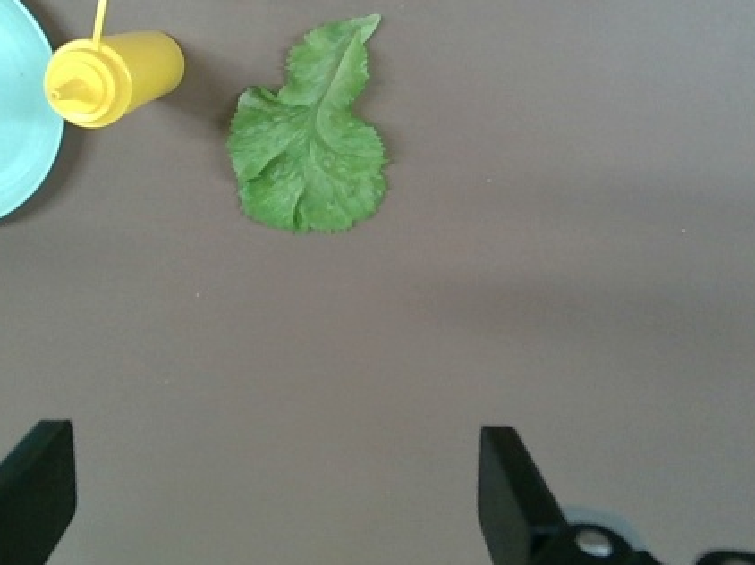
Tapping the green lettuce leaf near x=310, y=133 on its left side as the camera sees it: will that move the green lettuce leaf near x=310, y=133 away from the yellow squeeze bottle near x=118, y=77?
Yes
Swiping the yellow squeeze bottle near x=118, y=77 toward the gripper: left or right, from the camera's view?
Right
